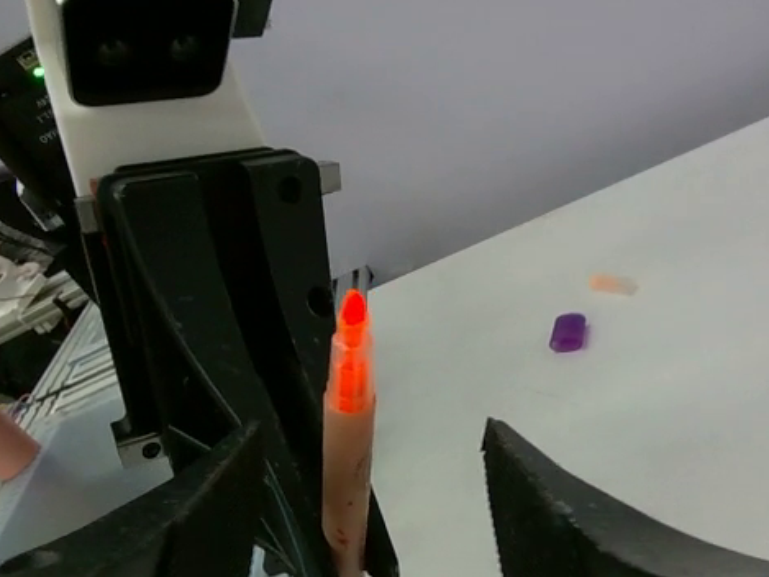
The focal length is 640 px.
fingertips to the purple cap along approach axis (mm) = 267
the orange-red pen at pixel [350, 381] range from camera (mm) = 129
the orange-red pen lateral position vs fingertips (mm; count left as positive) = +5
the purple cap horizontal side vs hand = right
